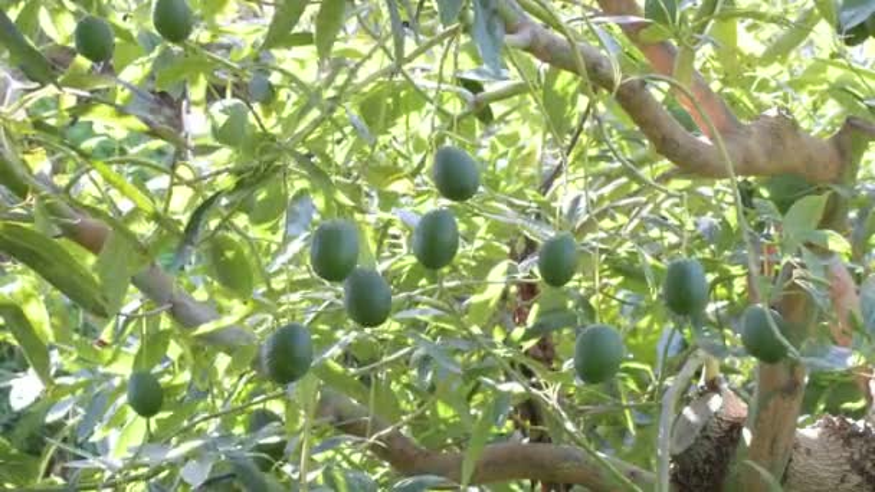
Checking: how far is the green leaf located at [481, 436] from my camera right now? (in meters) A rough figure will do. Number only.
3.9
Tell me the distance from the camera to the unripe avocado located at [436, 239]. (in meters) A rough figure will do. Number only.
3.4
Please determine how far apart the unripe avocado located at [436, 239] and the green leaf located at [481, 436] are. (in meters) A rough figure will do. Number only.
0.5
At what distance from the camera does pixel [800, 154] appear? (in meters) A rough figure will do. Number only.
4.0
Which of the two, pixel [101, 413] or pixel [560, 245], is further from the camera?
pixel [101, 413]
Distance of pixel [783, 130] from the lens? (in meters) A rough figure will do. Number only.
4.0
